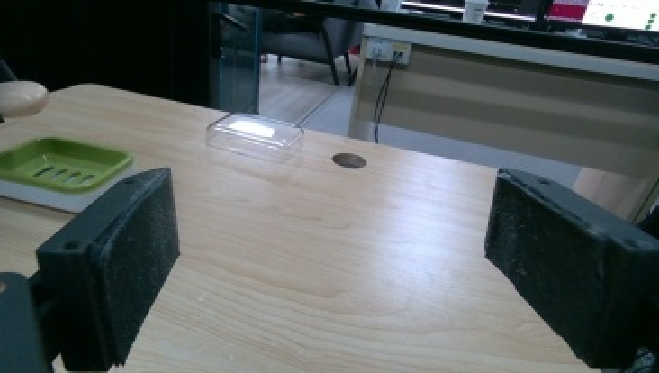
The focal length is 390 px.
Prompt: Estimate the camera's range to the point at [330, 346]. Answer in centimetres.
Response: Somewhere near 27.1 centimetres.

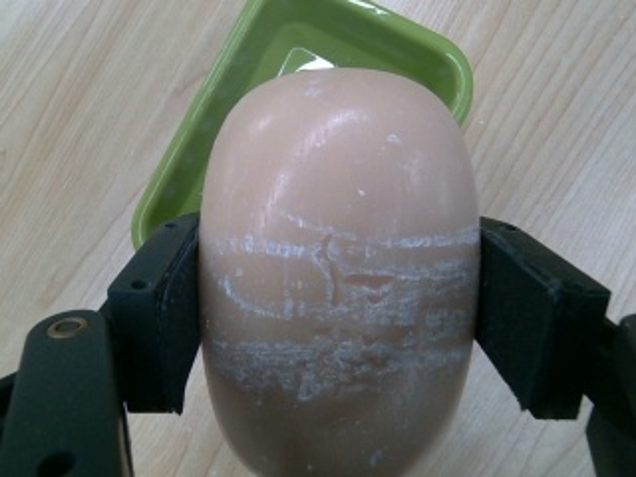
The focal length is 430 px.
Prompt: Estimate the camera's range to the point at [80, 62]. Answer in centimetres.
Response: Somewhere near 19.0 centimetres.

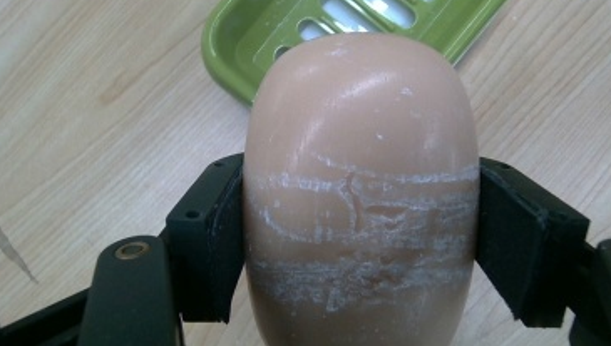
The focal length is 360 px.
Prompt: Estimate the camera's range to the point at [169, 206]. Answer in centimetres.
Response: Somewhere near 18.9 centimetres.

